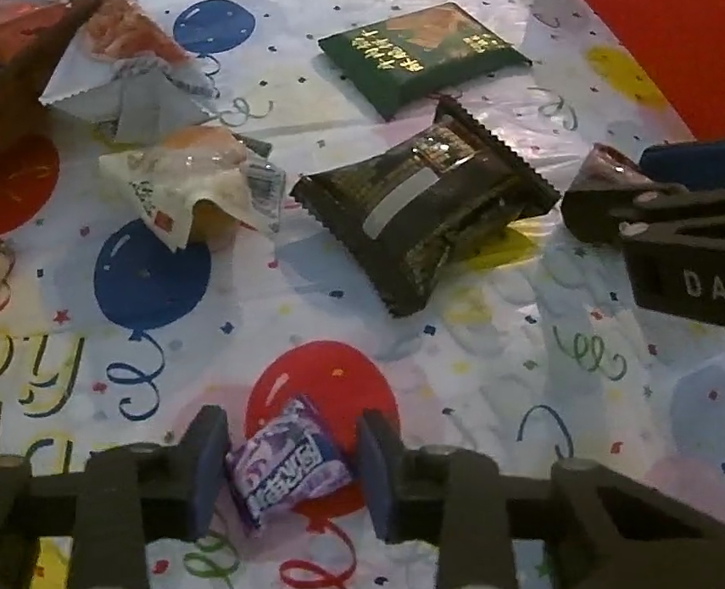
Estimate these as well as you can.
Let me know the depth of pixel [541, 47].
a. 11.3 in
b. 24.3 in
a.
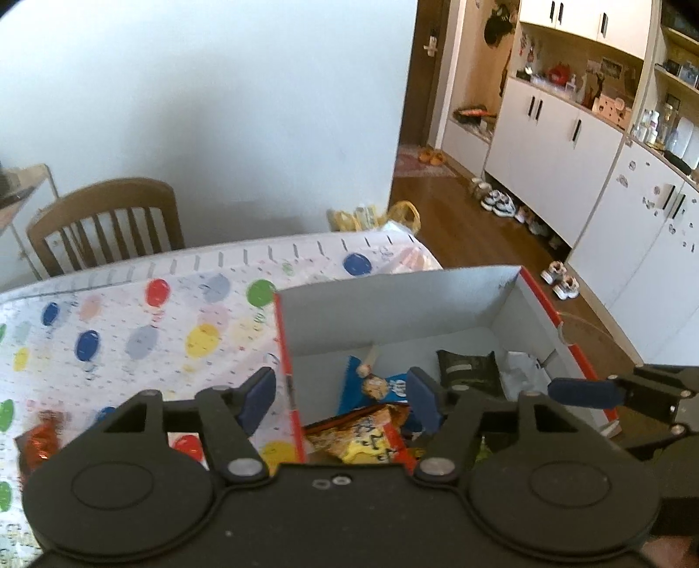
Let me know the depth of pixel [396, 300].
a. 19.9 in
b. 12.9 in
b.
